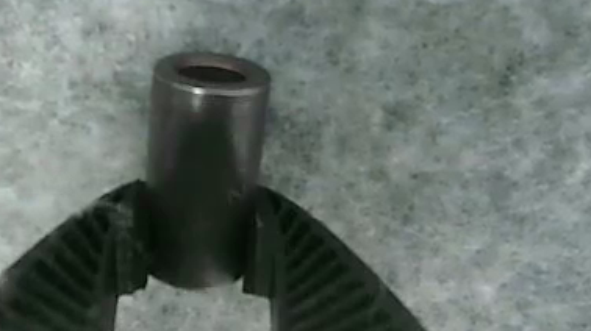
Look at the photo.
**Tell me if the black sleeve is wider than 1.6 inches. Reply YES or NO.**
NO

